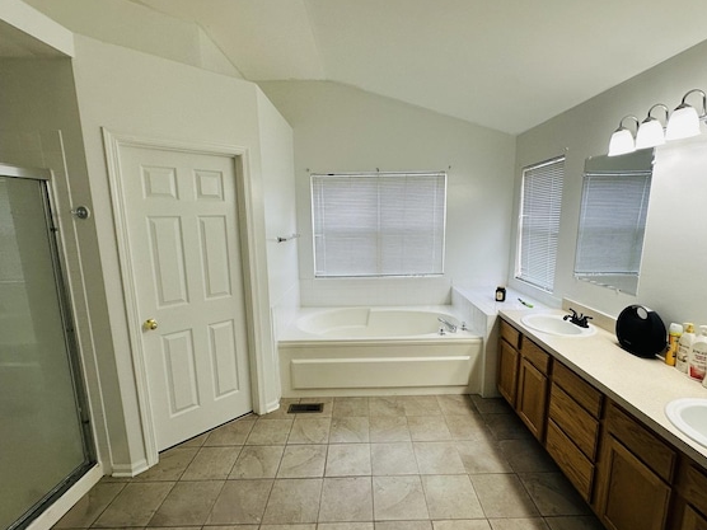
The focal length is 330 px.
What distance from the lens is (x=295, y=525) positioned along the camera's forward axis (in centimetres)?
169

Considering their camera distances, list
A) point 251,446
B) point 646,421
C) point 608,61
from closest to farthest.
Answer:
point 646,421 < point 608,61 < point 251,446

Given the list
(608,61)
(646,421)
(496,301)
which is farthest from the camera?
(496,301)

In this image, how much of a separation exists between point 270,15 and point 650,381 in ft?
10.0

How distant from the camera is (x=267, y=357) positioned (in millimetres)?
2601

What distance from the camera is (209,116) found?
2150 mm

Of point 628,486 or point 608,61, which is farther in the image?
point 608,61

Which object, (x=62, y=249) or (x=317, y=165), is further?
(x=317, y=165)

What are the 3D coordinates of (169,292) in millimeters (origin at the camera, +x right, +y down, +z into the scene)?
(-1171, 181, 2165)

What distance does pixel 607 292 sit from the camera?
214 cm

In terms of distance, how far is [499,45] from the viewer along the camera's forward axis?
6.57 feet

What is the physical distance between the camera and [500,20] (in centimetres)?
178

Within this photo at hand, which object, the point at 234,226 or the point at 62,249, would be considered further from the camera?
the point at 234,226

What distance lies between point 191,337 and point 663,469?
2.51 m

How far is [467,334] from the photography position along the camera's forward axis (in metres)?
2.83

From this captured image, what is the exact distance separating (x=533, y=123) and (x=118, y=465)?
413cm

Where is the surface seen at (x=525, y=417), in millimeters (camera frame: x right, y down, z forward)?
(1183, 1045, 2201)

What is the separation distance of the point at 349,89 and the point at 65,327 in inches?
120

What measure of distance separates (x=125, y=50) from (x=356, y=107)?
2.08 m

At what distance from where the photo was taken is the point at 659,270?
175cm

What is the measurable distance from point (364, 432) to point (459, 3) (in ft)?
8.93

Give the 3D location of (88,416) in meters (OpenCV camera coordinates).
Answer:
(-1.57, 0.90, 2.02)

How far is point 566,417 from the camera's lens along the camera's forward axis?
68.6 inches
